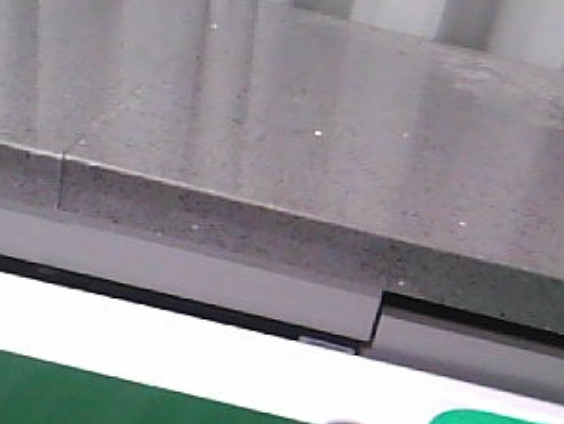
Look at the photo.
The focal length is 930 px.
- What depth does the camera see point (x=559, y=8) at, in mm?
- 1126 mm
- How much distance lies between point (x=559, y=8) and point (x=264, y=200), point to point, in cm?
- 67 cm
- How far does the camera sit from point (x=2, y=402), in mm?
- 412 mm
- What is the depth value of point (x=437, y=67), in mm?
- 1029 mm
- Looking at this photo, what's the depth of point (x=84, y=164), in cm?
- 61 cm
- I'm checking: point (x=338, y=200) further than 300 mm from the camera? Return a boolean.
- true
